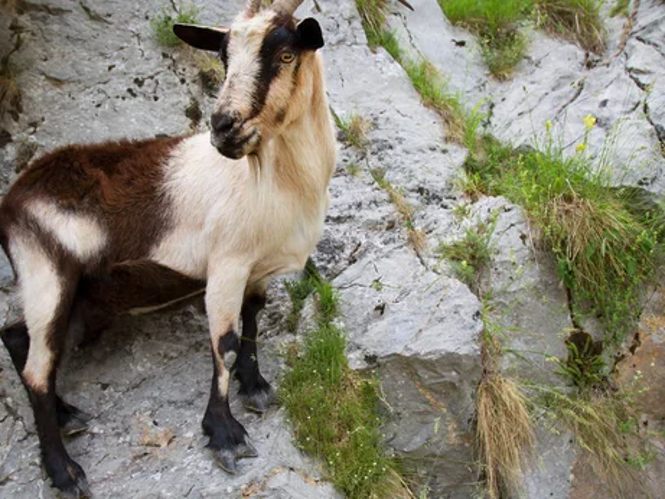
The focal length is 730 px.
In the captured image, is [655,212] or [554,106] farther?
[554,106]

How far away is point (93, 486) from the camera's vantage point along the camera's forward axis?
3.75m

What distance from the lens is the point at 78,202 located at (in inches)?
156

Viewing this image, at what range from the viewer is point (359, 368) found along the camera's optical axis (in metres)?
4.28

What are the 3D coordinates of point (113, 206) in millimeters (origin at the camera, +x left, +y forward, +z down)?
(1205, 3972, -234)

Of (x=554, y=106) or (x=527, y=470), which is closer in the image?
(x=527, y=470)

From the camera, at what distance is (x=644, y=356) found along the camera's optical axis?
4664mm

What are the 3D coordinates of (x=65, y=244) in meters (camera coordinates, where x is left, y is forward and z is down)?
(1.42, 3.85, -0.03)

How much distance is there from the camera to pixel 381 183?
522 centimetres

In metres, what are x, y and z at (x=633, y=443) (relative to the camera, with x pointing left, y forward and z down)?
(-1.78, 4.47, 1.15)

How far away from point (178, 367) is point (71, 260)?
94 cm

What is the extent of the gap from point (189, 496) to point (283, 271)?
1247 mm

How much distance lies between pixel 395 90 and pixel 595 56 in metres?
1.78

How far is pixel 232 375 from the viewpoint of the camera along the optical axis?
425 cm

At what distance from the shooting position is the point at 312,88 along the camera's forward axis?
368cm

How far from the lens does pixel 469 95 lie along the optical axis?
6.21 metres

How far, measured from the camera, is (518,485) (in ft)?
13.9

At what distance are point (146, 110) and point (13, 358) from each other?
209 centimetres

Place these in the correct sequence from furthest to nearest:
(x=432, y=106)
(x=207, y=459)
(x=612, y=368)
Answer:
(x=432, y=106) > (x=612, y=368) > (x=207, y=459)

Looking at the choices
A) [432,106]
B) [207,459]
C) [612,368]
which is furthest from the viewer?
[432,106]

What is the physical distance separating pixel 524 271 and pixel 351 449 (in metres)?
1.68

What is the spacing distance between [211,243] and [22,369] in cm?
129

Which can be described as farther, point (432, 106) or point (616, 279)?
point (432, 106)
